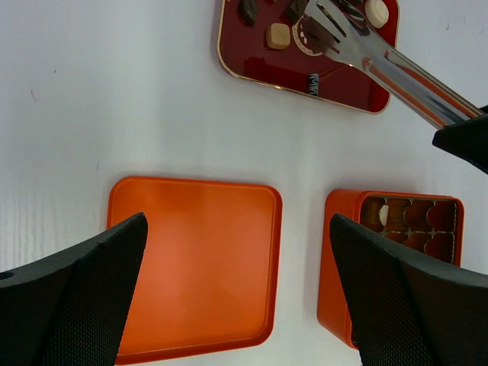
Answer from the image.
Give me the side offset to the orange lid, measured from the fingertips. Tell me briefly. Just about 4.1 cm left.
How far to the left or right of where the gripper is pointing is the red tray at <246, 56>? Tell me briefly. 0.8 cm right, roughly.
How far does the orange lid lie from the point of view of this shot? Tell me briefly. 32.5 cm.
